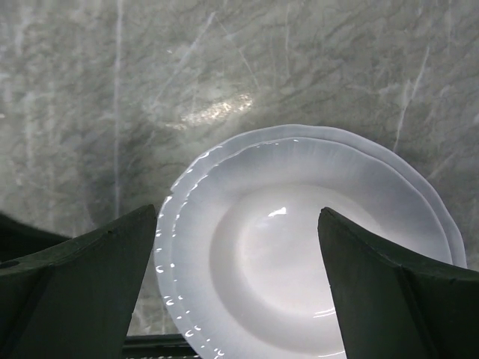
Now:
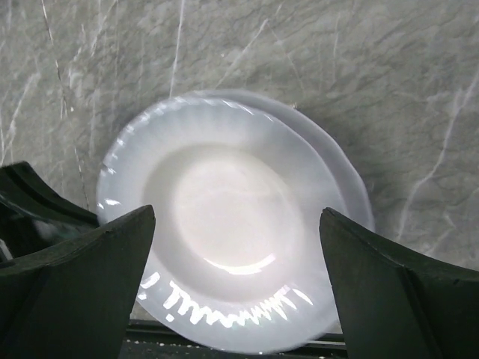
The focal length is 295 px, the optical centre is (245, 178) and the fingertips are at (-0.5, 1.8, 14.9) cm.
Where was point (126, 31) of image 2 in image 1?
[57, 25]
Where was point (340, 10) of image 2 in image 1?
[290, 2]
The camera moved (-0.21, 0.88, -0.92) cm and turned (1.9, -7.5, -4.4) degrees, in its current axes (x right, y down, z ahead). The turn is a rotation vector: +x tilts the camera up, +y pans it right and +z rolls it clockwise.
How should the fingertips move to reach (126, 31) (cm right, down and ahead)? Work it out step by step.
Match in image 1: (57, 25)
Lens distortion: small
With the camera's turn undone = (57, 25) rotated by (-1.9, 7.5, 4.4) degrees = (120, 36)
Parallax in x = 120 - 126 = -6 px, too small to triangulate
Depth by eye ≈ 29.3 cm
Right of the camera ≈ -12.0 cm
Down from the camera ≈ -14.8 cm
From the fingertips = (right, down, depth) - fingertips = (-12.0, -14.8, 29.3) - (-0.5, 1.8, 14.9) = (-11.5, -16.6, 14.4) cm
Between the fingers? no
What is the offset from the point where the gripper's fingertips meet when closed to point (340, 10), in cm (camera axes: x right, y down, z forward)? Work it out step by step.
Match in image 1: (290, 2)
Lens distortion: small
With the camera's turn undone = (290, 2) rotated by (-1.9, 7.5, 4.4) degrees = (343, 15)
Parallax in y = 15 - 10 = 5 px, too small to triangulate
Depth by eye ≈ 21.2 cm
Right of the camera = (x - centre x) · depth / focal length = (340 - 245) · 21.2 / 295 = 6.8 cm
Down from the camera = (y - centre y) · depth / focal length = (10 - 178) · 21.2 / 295 = -12.1 cm
From the fingertips = (right, down, depth) - fingertips = (6.8, -12.1, 21.2) - (-0.5, 1.8, 14.9) = (7.3, -13.9, 6.3) cm
Between the fingers? no
